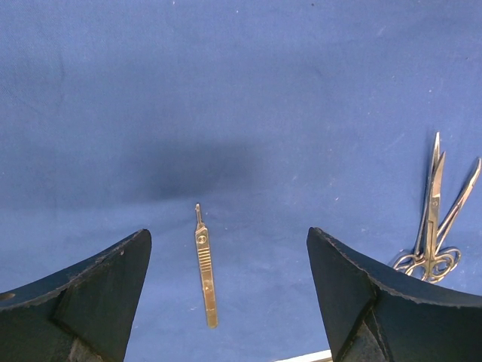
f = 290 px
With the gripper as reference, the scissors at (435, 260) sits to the right.
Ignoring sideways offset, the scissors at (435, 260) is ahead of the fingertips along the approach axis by 5 centimetres.
